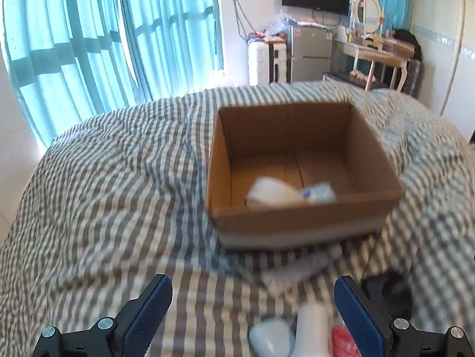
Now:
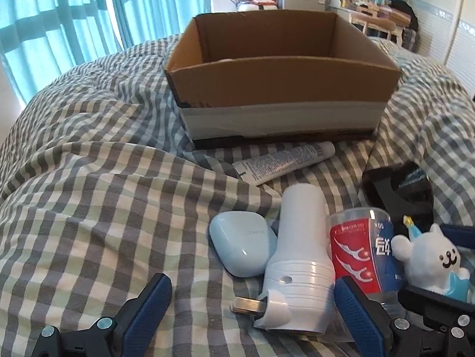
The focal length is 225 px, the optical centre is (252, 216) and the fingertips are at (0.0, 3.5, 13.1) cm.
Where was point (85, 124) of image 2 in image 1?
[131, 232]
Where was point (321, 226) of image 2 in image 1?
[324, 337]
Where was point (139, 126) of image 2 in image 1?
[176, 226]
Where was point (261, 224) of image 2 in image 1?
[285, 328]
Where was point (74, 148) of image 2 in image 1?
[131, 269]
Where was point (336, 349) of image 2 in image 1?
out of view
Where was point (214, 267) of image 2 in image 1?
out of view
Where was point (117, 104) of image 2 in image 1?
[152, 202]
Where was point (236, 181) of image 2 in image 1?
[266, 296]
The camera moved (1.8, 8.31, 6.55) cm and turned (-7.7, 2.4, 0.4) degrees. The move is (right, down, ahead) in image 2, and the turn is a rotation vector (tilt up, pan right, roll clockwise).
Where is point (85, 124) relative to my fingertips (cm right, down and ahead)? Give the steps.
Same point in image 1: (131, 232)
Lens distortion: too large to triangulate
Estimated depth: about 17.1 cm
Right of the camera: about -17.3 cm
Down from the camera: about -9.5 cm
Offset = (right, down, depth) - fingertips = (-17.3, -9.5, 17.1) - (0.0, 3.5, 13.1) = (-17.3, -13.0, 4.0) cm
Is that point where the fingertips would close? no
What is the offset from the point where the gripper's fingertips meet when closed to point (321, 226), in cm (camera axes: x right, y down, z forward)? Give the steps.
Same point in image 1: (324, 337)
Lens distortion: too large to triangulate
Estimated depth: about 13.8 cm
Right of the camera: about 4.4 cm
Down from the camera: about 0.6 cm
Offset = (right, down, depth) - fingertips = (4.4, 0.6, 13.8) - (0.0, 3.5, 13.1) = (4.4, -2.9, 0.7) cm
Is that point where the fingertips would close? no
